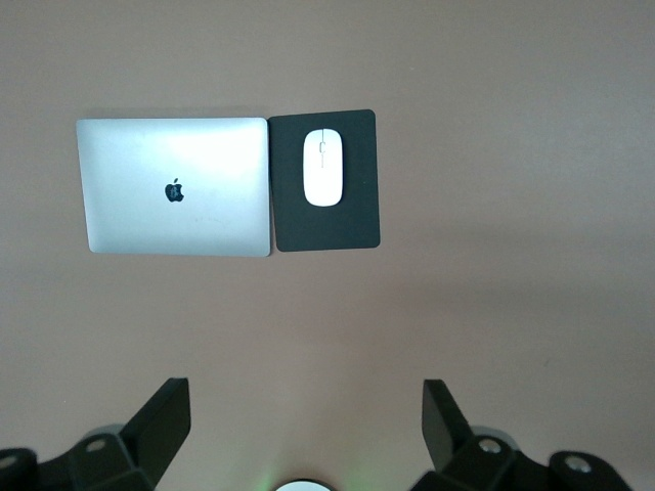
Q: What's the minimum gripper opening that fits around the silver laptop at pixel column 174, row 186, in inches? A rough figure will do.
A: Around 8 inches, I'd say.
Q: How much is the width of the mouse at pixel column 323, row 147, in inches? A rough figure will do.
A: Around 2 inches, I'd say.
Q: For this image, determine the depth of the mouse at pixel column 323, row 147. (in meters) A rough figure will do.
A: 0.58 meters from the camera.
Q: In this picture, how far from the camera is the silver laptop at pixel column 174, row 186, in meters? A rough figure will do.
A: Looks like 0.62 meters.
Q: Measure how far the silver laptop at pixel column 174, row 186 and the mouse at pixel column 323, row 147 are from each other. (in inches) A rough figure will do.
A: 9 inches
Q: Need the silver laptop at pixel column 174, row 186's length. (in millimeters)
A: Roughly 303 millimeters.
